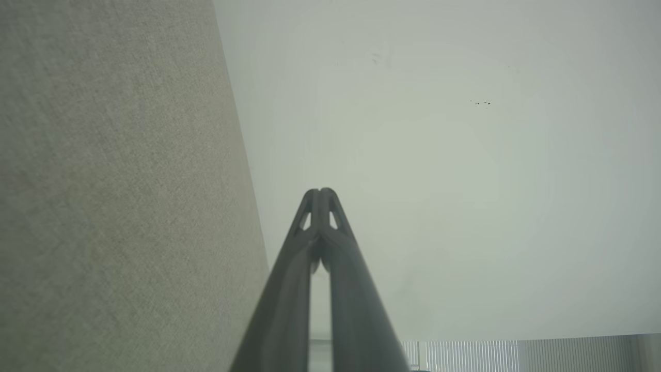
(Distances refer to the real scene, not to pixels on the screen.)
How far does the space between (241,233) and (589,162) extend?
82.1 cm

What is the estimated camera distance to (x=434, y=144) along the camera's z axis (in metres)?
0.640

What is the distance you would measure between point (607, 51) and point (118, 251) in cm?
84.0

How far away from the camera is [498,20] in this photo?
48.5 centimetres

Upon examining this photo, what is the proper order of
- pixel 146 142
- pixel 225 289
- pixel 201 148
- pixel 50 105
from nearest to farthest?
1. pixel 50 105
2. pixel 146 142
3. pixel 201 148
4. pixel 225 289

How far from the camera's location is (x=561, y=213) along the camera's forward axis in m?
0.692

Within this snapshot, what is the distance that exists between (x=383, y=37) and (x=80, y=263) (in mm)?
561

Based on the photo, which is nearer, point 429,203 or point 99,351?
point 99,351

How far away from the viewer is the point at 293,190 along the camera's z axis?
2.362 ft

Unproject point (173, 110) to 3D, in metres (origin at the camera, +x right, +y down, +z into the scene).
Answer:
(-0.139, -0.059, 0.224)

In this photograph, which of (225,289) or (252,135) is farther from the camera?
(252,135)

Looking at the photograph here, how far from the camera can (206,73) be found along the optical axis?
28.9cm

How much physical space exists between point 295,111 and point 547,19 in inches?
21.40

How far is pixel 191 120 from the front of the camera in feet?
0.833

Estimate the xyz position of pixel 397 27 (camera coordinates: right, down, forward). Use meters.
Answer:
(0.136, -0.299, 0.502)

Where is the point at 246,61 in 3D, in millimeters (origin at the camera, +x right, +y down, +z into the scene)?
(-174, -244, 533)

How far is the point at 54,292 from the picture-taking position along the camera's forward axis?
0.405 ft

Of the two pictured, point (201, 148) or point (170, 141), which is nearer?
point (170, 141)

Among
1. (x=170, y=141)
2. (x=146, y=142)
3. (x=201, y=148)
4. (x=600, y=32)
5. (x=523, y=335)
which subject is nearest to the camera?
(x=146, y=142)

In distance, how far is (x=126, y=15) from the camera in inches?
6.73

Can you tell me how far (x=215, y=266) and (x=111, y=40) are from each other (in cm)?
23.8

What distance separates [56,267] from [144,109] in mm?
118

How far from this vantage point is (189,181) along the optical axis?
0.805ft
